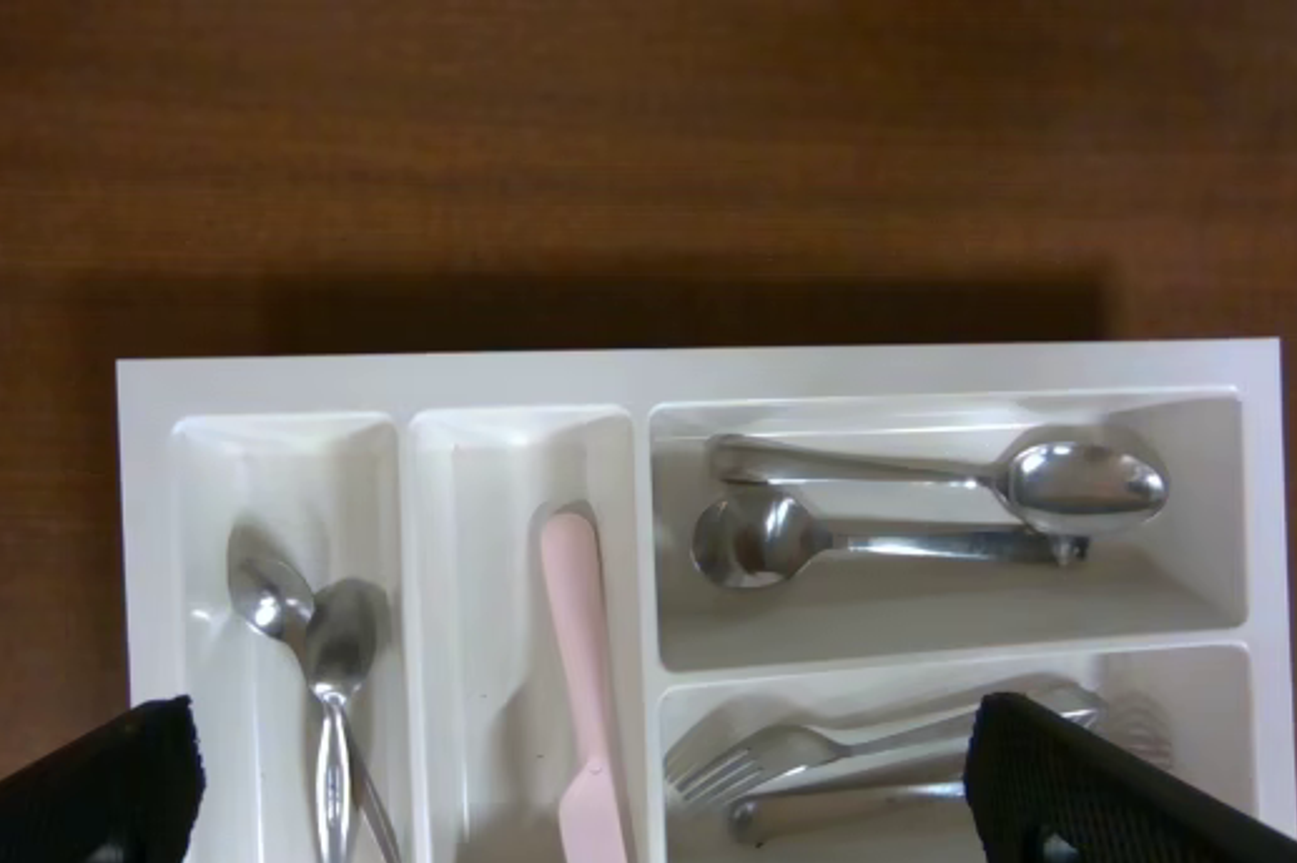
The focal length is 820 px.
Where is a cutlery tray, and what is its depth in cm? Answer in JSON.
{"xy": [395, 462], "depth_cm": 29.0}
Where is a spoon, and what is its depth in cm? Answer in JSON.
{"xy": [763, 535], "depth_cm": 32.8}
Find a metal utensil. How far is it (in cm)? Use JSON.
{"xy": [1079, 487], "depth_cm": 34.5}
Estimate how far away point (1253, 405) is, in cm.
32.2
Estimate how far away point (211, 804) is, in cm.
30.5
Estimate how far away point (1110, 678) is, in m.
0.36
